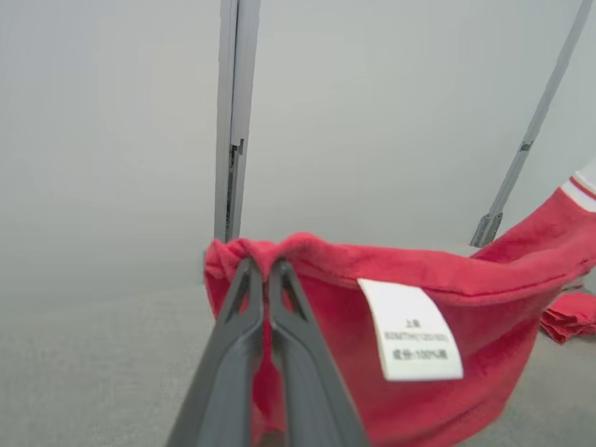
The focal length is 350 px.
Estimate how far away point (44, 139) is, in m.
0.598
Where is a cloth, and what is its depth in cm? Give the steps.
Position in the image: (580, 314)
Opposite edges: (579, 293), (588, 335)
Apparent size = sqrt((588 - 579)^2 + (335 - 293)^2) = 43 px
Real size: about 6.3 cm
Depth = focal length * real size / apparent size = 350 * 6.3 / 43 = 51.3 cm
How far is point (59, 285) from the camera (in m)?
0.739
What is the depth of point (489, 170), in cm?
115.5
